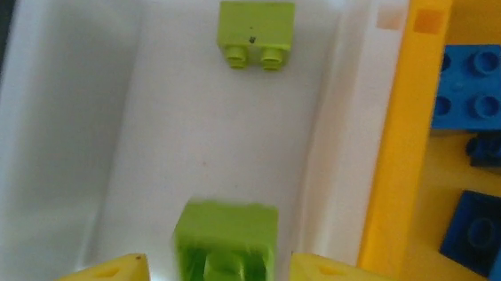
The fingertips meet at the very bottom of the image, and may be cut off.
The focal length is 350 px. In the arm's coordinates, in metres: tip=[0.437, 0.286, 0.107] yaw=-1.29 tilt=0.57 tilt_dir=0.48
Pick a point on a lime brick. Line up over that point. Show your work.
Lime brick: at (226, 268)
Where the gripper would land: (227, 250)
Error right in the image ~ -0.001 m
Error up in the image ~ -0.007 m
Image right, in the arm's axes = (cos(yaw), sin(yaw)) = (cos(-1.29), sin(-1.29)) = (0.277, -0.961)
Image up, in the arm's axes = (-sin(yaw), cos(yaw)) = (0.961, 0.277)
Move = error right * image right + error up * image up = -0.001 * (0.277, -0.961) + (-0.007) * (0.961, 0.277) = (-0.007, -0.001) m
Target = tip + move = (0.437, 0.286) + (-0.007, -0.001) = (0.430, 0.285) m
Length of the move = sqrt((-0.007)**2 + (-0.001)**2) = 0.007 m
Lined up before moving (within 0.02 m)? 0.007 < 0.02, so yes
